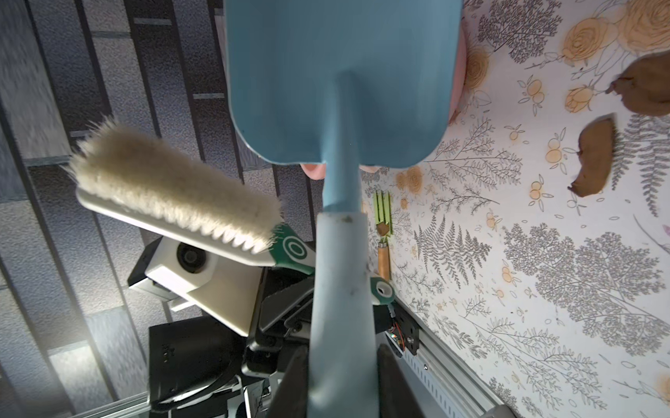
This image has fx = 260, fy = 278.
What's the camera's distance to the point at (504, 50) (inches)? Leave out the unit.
10.0
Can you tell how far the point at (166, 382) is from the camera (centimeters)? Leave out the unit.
21.1
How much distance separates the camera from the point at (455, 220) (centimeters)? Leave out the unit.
35.3
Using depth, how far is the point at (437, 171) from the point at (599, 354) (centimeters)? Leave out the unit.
24.1
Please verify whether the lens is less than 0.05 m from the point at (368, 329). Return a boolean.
false
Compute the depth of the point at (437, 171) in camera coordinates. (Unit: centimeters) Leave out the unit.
37.2
